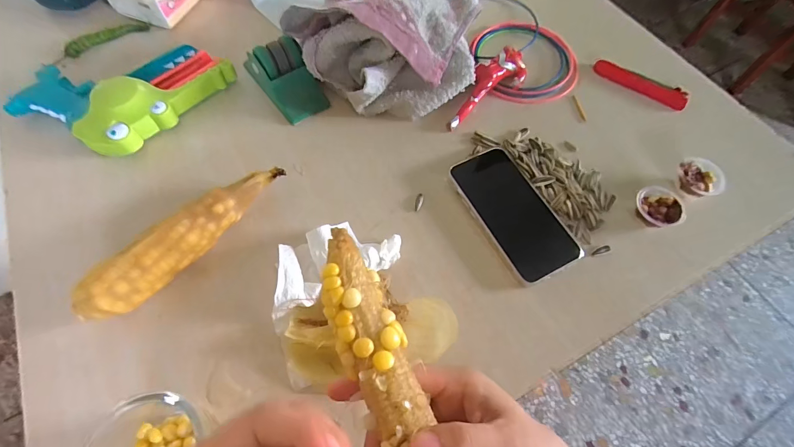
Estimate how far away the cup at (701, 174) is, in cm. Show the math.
Endpoints: (678, 176), (725, 176)
Real size ~ 4.9 cm
Size in the image = 725 - 678 = 47 px
Focal length ~ 370 px
Depth = focal length * real size / size in the image = 370 * 4.9 / 47 = 38.6 cm
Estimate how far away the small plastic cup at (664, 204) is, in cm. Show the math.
Endpoints: (636, 206), (684, 206)
Real size ~ 4.8 cm
Size in the image = 684 - 636 = 48 px
Depth = focal length * real size / size in the image = 370 * 4.8 / 48 = 37.0 cm
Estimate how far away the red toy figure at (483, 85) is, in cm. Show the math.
Endpoints: (447, 126), (527, 72)
Real size ~ 11.5 cm
Size in the image = sqrt((527 - 447)**2 + (126 - 72)**2) = 97 px
Depth = focal length * real size / size in the image = 370 * 11.5 / 97 = 43.9 cm
